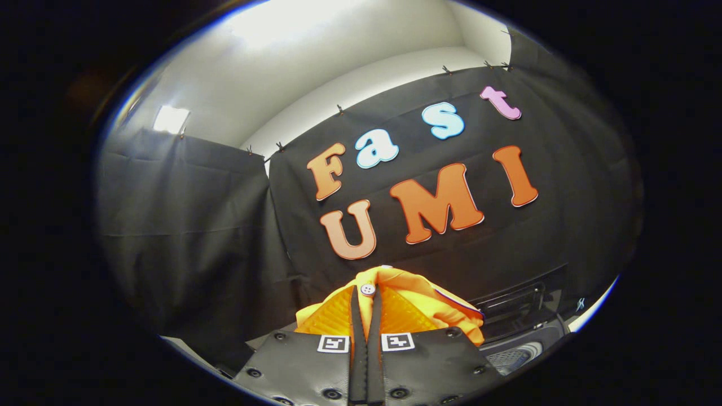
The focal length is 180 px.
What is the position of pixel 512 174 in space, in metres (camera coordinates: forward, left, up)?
(0.631, -0.688, 0.170)

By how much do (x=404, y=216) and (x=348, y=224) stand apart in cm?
28.6

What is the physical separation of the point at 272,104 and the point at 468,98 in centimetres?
214.9

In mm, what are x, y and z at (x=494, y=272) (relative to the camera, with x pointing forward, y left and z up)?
(621, -593, -352)

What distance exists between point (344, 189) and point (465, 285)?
826 millimetres

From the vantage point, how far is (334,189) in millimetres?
969

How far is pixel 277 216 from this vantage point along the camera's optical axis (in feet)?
3.394

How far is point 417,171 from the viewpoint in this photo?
0.810m

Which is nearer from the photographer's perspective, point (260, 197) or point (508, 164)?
point (508, 164)

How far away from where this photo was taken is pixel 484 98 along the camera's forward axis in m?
0.687

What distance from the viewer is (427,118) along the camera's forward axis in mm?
823

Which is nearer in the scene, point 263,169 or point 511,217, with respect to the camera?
point 511,217

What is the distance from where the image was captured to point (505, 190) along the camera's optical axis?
64.4cm

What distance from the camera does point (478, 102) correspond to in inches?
27.76

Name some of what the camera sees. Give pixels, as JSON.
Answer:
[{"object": "washing machine", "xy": [522, 338]}, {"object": "orange garment", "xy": [423, 299]}]

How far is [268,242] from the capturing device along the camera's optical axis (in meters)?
0.903

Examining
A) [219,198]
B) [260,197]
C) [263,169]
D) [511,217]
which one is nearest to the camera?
[511,217]

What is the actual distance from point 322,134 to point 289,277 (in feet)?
3.387
